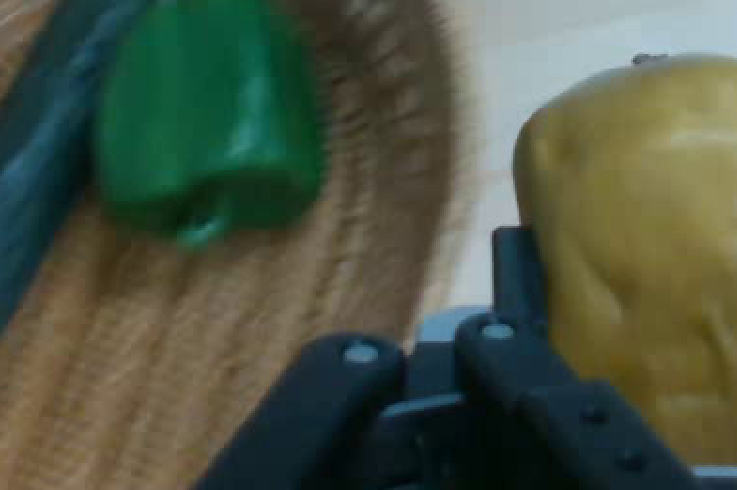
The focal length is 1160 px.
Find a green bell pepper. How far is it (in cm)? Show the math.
Pixel: (209, 114)
Edges: (93, 140), (317, 90)
Span in pixels = sqrt((317 - 93)**2 + (140 - 90)**2) = 230 px
True span ~ 7.4 cm
Distance = focal length * true span / span in pixels = 1160 * 7.4 / 230 = 37.3 cm
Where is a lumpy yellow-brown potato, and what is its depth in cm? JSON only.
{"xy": [689, 251], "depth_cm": 15.5}
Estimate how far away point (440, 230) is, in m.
0.39
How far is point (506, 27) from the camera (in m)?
0.45
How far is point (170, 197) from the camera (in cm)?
36.9
